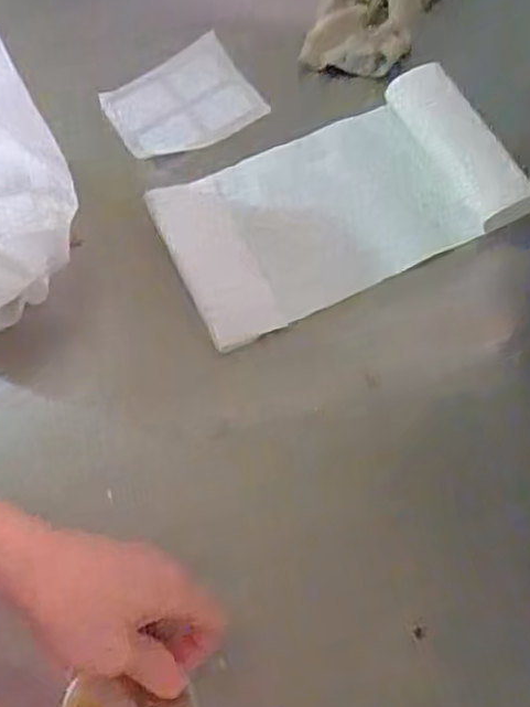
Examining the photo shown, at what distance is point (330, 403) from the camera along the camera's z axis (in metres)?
0.589

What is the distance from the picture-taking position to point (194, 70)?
2.141 ft

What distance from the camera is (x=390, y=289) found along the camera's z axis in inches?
23.46

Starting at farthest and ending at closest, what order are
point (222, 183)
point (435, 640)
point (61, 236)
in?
1. point (222, 183)
2. point (435, 640)
3. point (61, 236)

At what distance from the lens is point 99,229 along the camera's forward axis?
1.984 ft

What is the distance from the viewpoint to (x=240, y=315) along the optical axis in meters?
0.578

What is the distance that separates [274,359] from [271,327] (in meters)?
0.025

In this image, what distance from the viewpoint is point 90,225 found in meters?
0.605

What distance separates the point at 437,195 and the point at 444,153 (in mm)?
35

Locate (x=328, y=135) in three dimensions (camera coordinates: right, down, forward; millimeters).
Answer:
(53, -181, 650)

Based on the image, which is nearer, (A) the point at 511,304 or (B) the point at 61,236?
(B) the point at 61,236

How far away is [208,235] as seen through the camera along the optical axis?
59.6 centimetres

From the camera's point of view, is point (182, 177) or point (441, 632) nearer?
point (441, 632)

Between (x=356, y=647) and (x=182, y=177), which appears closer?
(x=356, y=647)

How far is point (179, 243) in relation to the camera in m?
0.595

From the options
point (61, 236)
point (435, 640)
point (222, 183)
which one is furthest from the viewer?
point (222, 183)

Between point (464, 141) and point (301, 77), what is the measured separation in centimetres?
16.2

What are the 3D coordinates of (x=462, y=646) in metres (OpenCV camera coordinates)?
(0.139, 0.206, 0.555)

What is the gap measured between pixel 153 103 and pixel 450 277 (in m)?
0.281

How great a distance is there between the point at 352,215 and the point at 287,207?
0.051m

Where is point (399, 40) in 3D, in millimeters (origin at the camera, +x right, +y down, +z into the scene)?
(115, -269, 676)

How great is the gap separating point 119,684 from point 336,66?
1.700 feet

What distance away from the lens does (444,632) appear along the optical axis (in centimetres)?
56.0
